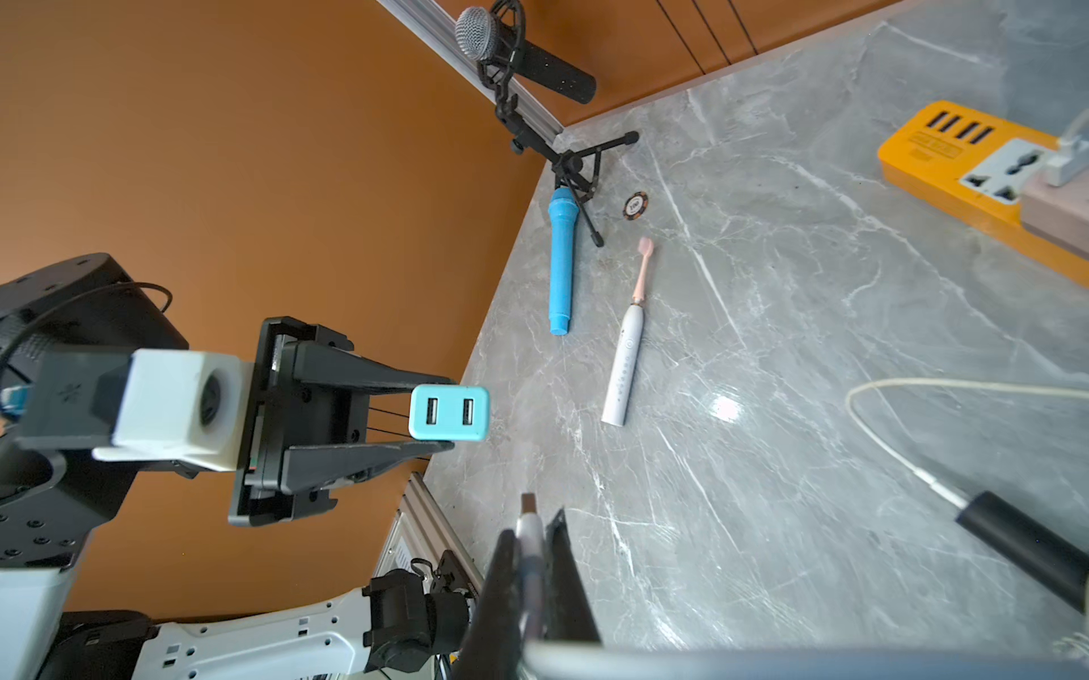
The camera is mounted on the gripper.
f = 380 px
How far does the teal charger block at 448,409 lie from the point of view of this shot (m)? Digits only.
0.19
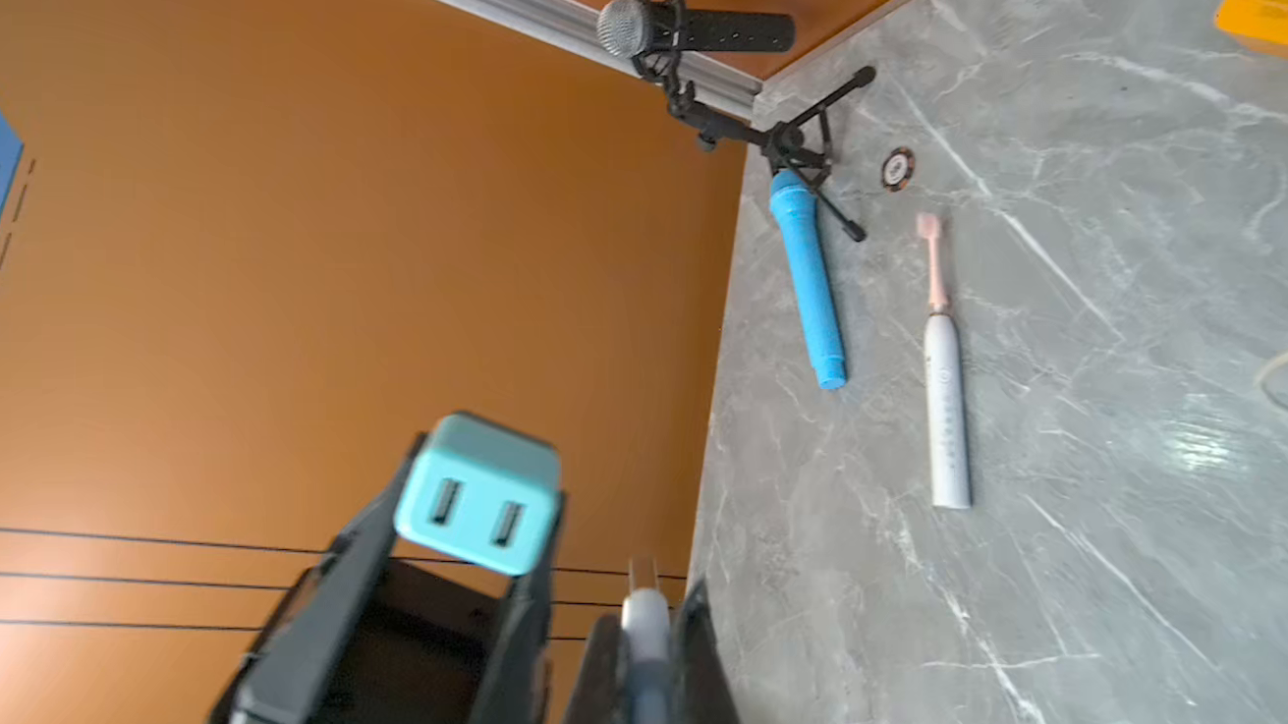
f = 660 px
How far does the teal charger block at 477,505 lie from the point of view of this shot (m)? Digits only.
0.18
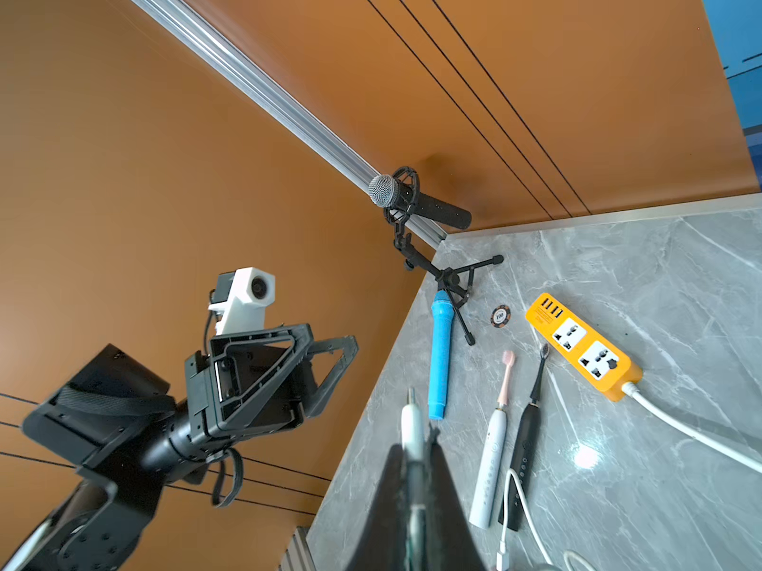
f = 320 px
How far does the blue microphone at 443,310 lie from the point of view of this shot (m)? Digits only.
0.63
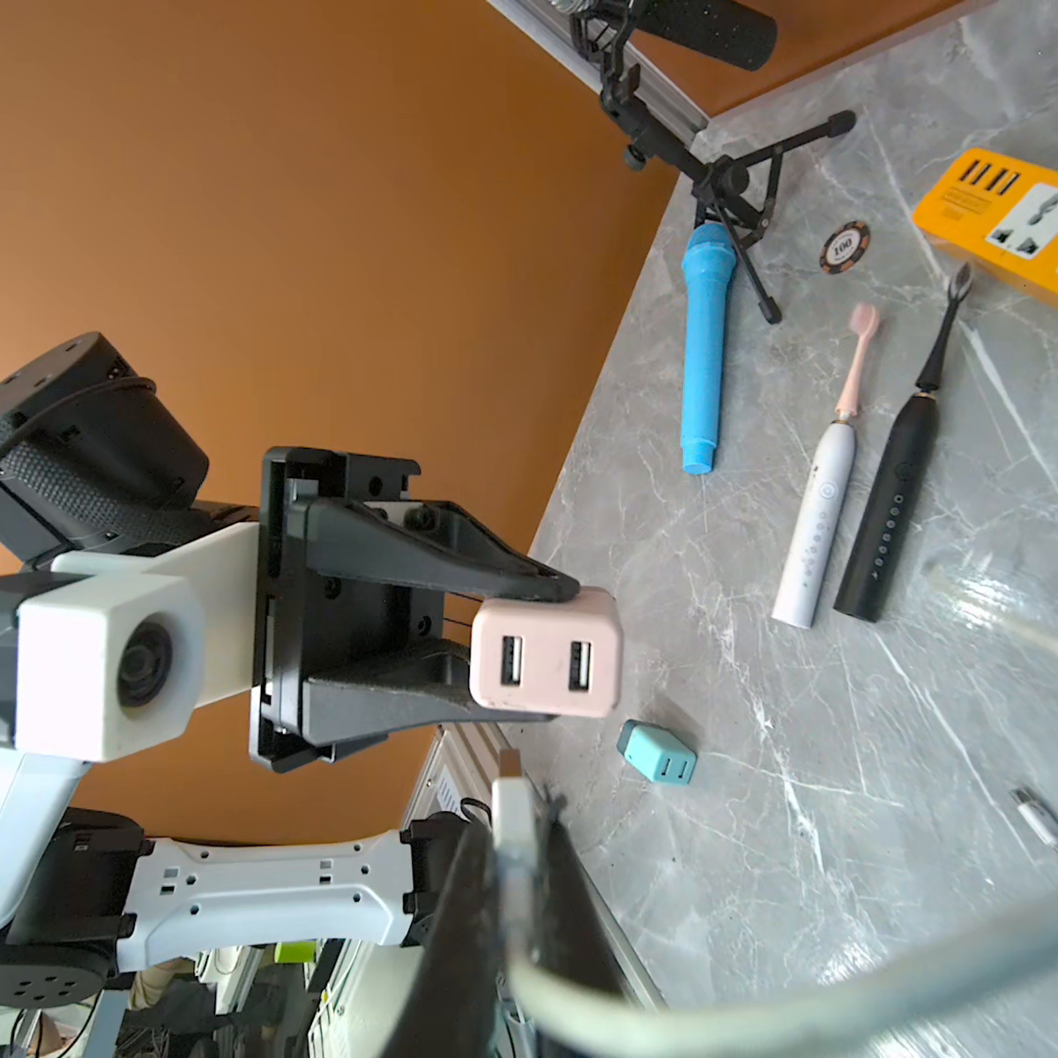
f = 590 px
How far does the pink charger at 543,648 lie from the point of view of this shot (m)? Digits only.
0.15
